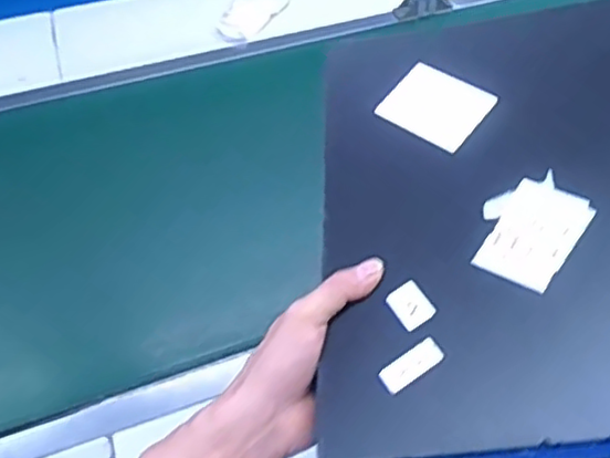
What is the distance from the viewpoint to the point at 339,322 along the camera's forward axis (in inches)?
18.59

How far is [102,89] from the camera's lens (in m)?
1.295

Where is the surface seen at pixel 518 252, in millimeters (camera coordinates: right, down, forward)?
(147, 16, 463)

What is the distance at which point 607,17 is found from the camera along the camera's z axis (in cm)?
52.9

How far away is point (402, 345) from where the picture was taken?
0.451m

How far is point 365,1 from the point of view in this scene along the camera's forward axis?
4.866 feet

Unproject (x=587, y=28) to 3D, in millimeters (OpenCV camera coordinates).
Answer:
(231, -163, 538)

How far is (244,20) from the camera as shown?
1413 millimetres

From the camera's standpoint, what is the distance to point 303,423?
1.498ft

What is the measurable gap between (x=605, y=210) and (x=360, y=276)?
17.4 cm

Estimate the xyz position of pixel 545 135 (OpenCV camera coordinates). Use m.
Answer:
(0.185, -0.071, 0.511)

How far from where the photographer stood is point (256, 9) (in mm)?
1436

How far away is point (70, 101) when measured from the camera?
1.296 m
